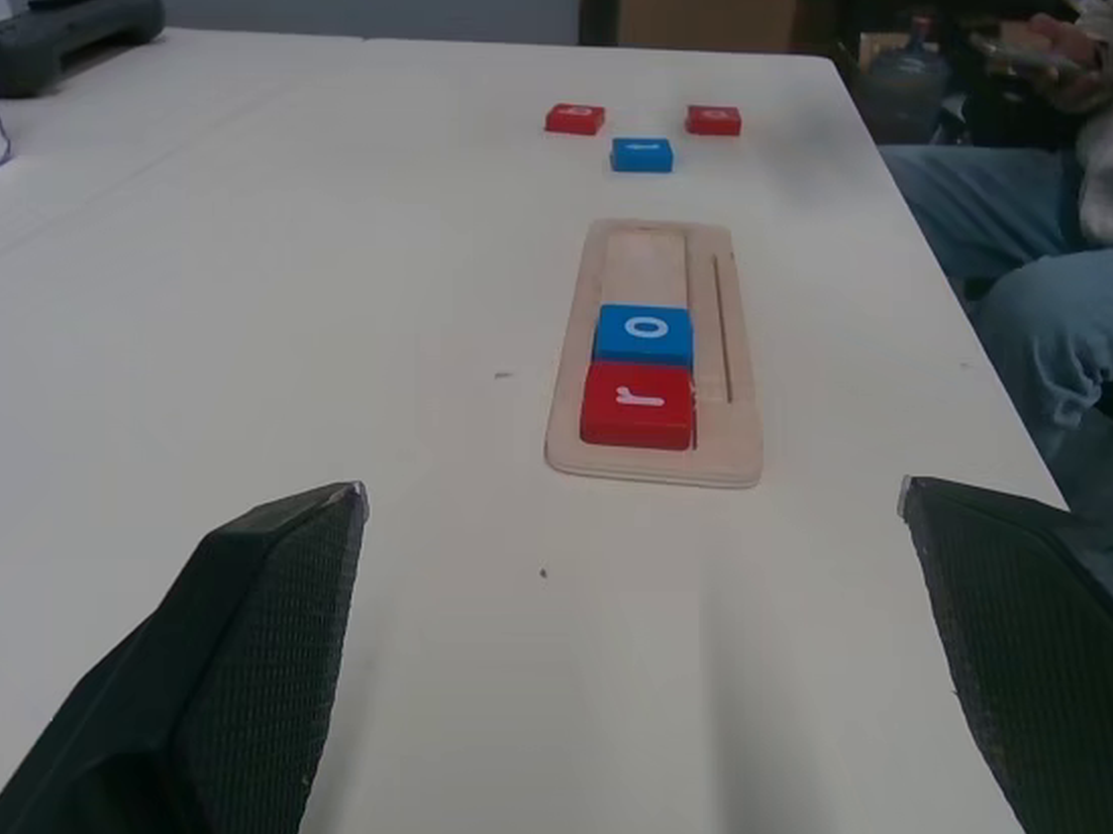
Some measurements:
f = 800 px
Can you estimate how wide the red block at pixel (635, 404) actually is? around 0.032 m
